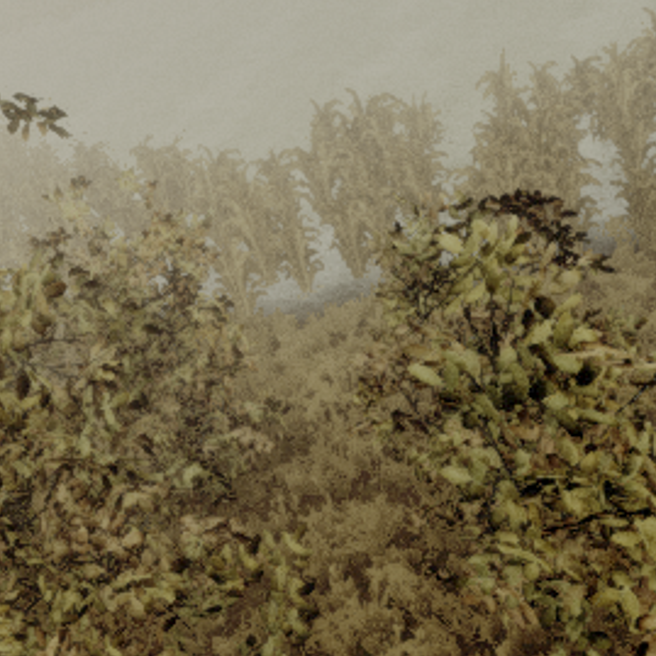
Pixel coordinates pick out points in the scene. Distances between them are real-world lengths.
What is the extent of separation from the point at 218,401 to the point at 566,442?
5841 mm

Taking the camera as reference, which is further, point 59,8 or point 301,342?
point 59,8

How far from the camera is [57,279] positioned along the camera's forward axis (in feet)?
18.8

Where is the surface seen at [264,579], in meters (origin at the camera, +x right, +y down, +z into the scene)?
(-0.76, 2.62, 8.80)

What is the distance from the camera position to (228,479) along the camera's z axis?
839 centimetres

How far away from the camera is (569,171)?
37.1 ft

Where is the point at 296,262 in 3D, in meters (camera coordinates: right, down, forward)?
(-0.56, -1.09, 12.46)

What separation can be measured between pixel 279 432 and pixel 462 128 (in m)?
10.4

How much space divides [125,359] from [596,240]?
8251mm

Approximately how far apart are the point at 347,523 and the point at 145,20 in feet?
104

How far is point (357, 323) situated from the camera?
38.3 ft

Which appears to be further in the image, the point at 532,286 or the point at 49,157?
the point at 49,157

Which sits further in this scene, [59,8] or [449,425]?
[59,8]

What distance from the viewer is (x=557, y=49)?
759 inches

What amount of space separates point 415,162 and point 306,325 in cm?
383

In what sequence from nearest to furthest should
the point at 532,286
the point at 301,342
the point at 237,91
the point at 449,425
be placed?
the point at 532,286 → the point at 449,425 → the point at 301,342 → the point at 237,91

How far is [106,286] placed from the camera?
26.4 ft

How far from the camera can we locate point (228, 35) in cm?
2858

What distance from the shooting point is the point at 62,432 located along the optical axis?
5.87 metres

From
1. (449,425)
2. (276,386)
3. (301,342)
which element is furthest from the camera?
(301,342)

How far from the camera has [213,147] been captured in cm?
2015

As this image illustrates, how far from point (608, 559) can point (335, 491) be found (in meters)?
6.27

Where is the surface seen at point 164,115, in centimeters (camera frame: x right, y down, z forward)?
(-509, -665, 2322)
